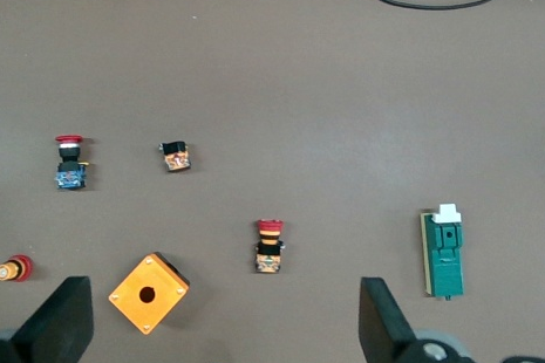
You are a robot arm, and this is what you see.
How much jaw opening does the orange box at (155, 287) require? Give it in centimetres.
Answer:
8.7cm
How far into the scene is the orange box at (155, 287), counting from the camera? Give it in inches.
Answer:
24.0in
